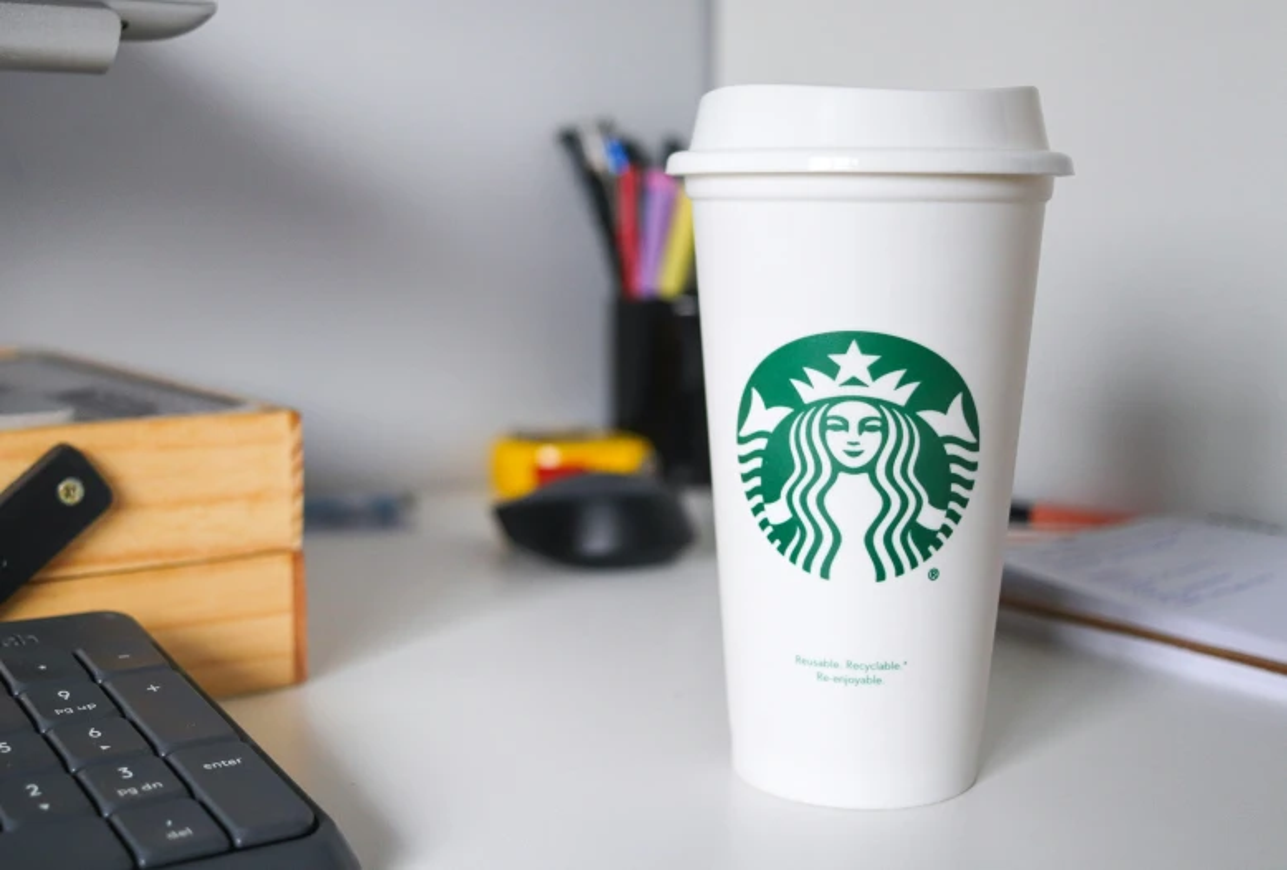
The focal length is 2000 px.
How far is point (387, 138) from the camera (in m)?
0.837
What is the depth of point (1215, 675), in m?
0.603
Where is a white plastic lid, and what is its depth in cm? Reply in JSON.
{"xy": [869, 131], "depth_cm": 47.8}
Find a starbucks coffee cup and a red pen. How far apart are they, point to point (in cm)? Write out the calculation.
Starbucks coffee cup: pixel (862, 419), depth ≈ 49.1 cm
Red pen: pixel (627, 229), depth ≈ 87.8 cm
Difference in the image plane ≈ 10.6 cm
Depth difference = 87.8 − 49.1 = 38.7 cm
Straight-line distance = √(difference in the image plane² + depth difference²) = √(10.6² + 38.7²) = 40.1 cm
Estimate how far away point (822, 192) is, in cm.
48.4
